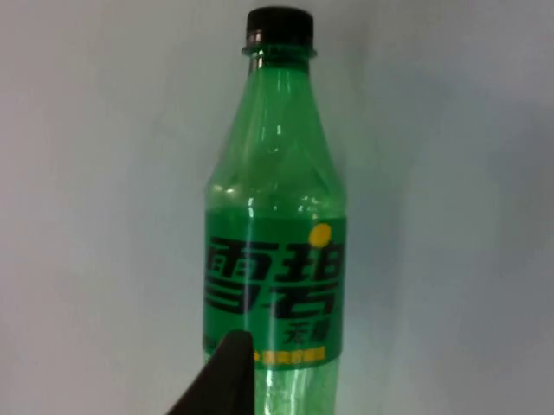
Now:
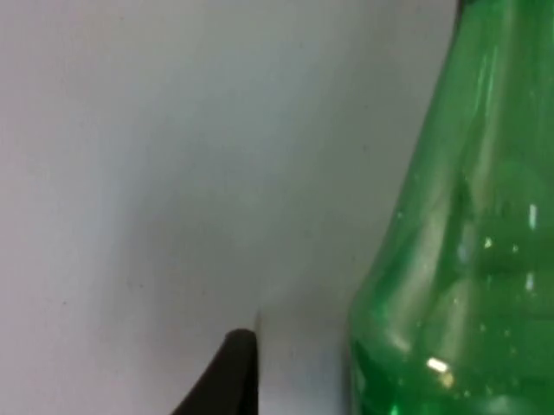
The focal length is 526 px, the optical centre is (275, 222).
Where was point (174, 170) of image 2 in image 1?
[146, 133]
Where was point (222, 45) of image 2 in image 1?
[172, 79]
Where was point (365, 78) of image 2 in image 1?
[233, 98]
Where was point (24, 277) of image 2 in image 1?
[72, 177]
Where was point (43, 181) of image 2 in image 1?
[86, 133]
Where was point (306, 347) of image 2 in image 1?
[201, 220]
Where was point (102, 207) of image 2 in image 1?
[112, 147]
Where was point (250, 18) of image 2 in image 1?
[185, 69]
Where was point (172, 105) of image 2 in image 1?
[148, 103]
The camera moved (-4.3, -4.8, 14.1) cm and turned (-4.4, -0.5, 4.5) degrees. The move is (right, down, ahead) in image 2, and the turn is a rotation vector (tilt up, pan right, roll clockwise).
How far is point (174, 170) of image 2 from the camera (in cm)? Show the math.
In image 1: (146, 133)
Lens distortion: small
With the camera's turn undone = (146, 133) rotated by (4.4, 0.5, -4.5) degrees = (141, 102)
Parallax in y = 102 - 170 = -68 px
Pixels from centre = 102 - 222 = -120 px
Depth = (focal length * move down - pixels from centre * move ahead) / parallax = (526 * (-4.8) - (-120) * 14.1) / (-68) = (-2524.8 - (-1692)) / (-68) = -832.8 / (-68) = 12.2 cm
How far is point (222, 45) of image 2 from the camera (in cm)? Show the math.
In image 1: (172, 79)
Lens distortion: small
With the camera's turn undone = (172, 79) rotated by (4.4, 0.5, -4.5) degrees = (162, 44)
Parallax in x = 162 - 222 = -60 px
Pixels from centre = 162 - 275 = -113 px
Depth = (focal length * move right - pixels from centre * move ahead) / parallax = (526 * (-4.3) - (-113) * 14.1) / (-60) = (-2261.8 - (-1593.3)) / (-60) = -668.5 / (-60) = 11.1 cm
